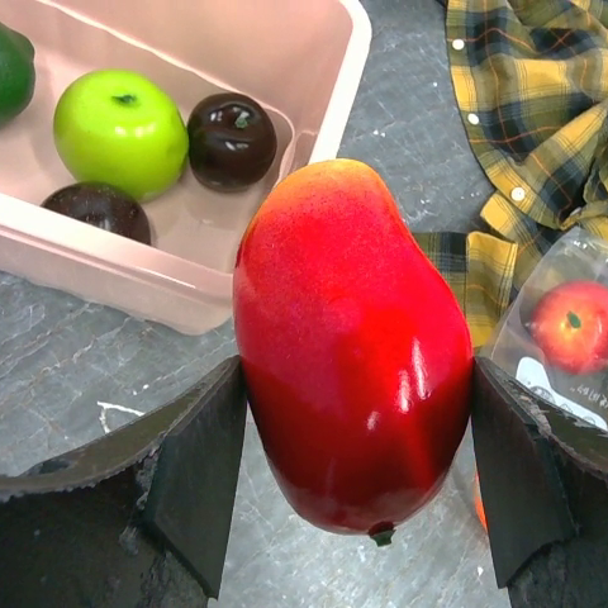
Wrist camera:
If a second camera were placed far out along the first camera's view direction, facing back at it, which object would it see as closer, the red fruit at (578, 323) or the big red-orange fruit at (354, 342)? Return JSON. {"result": "the red fruit"}
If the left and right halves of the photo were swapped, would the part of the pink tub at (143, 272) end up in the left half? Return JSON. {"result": "no"}
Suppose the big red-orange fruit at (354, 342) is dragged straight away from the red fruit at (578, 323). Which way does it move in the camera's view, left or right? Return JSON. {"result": "left"}
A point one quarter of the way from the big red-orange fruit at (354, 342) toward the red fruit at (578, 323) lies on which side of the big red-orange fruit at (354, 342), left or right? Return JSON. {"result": "right"}
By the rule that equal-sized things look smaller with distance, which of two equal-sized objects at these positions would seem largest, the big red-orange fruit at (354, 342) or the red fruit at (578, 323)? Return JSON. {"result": "the big red-orange fruit"}
